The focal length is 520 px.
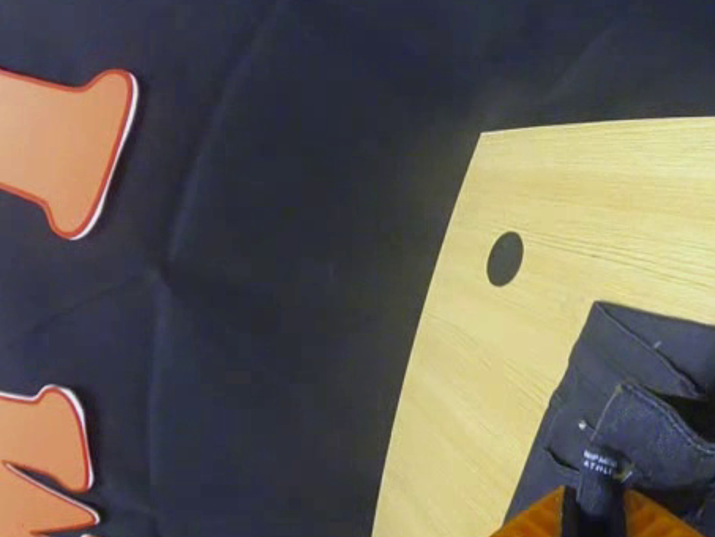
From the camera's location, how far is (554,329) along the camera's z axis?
365mm

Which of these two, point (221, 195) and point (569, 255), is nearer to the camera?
point (569, 255)

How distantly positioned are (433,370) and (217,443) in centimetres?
26.2

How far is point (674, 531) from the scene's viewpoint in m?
0.087

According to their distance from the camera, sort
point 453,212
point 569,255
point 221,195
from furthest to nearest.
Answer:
point 453,212
point 221,195
point 569,255

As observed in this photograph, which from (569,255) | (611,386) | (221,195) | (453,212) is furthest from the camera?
(453,212)

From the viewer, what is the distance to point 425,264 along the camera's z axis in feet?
1.897

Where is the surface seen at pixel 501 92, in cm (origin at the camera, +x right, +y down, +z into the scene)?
(15.8, -24.3, 56.5)

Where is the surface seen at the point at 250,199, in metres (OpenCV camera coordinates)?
(-0.109, -0.073, 0.488)

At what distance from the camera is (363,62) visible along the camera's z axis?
1.629 feet

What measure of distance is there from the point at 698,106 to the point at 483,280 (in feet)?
1.519

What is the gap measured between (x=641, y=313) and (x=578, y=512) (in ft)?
0.711

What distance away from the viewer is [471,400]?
45.2 centimetres

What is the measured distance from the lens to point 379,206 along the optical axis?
542 millimetres

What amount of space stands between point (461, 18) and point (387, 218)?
26.6 centimetres

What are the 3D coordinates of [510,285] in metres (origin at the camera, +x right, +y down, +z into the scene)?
(0.136, 0.017, 0.437)

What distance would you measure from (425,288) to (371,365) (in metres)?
0.118

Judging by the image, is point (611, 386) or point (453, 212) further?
point (453, 212)

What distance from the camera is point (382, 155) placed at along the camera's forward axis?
532mm

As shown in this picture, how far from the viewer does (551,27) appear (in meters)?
0.509

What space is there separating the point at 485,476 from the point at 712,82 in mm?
655

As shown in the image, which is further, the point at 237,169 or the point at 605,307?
the point at 237,169

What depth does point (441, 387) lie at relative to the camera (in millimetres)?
510
